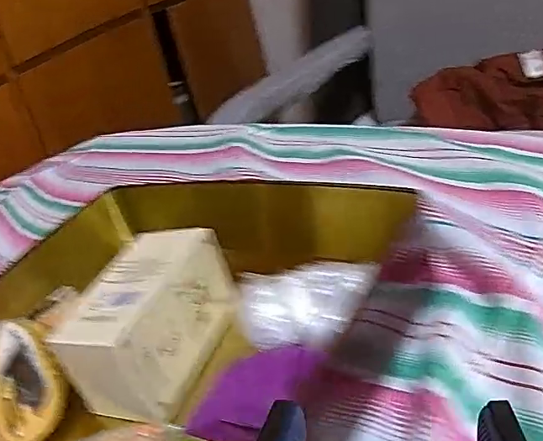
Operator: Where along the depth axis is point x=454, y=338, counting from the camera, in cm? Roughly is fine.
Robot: 21 cm from the camera.
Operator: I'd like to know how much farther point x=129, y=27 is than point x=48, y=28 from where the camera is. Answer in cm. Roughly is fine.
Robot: by 17 cm
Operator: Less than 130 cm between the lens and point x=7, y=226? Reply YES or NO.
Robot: YES.
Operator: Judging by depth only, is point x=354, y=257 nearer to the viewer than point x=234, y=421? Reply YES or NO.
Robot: NO.
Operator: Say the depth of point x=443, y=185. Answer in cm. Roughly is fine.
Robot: I'd say 34 cm.
